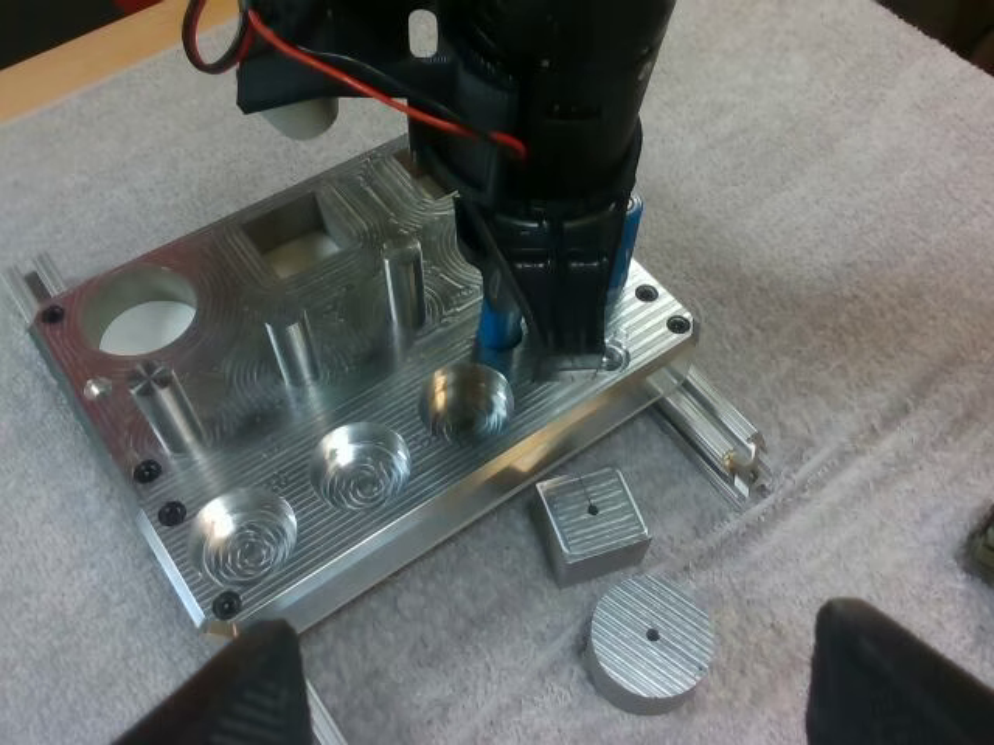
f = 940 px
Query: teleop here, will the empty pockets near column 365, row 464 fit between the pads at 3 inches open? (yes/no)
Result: yes
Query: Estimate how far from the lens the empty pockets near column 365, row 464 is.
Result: 15.1 inches
